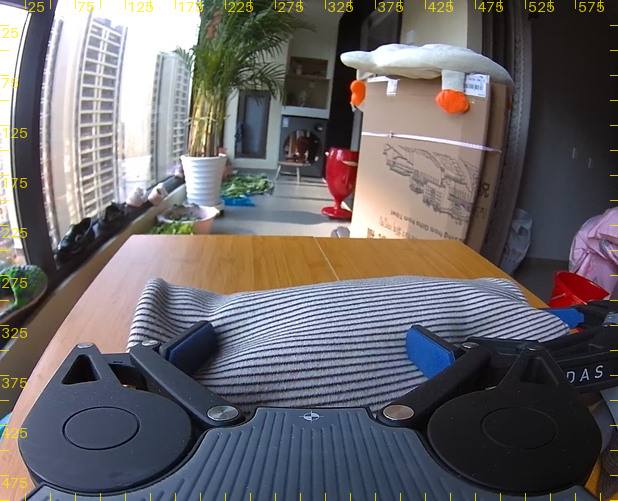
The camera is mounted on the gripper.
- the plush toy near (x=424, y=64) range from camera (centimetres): 64
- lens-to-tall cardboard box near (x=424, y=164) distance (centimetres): 81
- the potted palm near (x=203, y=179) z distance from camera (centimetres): 190
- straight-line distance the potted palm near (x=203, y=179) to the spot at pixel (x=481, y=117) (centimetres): 173
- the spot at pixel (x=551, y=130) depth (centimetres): 136
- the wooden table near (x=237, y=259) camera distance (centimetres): 35
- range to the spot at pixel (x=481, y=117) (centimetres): 62
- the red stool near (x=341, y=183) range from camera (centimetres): 220
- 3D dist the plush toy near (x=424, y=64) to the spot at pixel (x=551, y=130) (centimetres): 152
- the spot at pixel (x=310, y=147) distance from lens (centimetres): 390
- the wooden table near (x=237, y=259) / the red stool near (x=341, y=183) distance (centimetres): 195
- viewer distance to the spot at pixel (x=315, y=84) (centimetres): 375
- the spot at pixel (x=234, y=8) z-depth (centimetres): 149
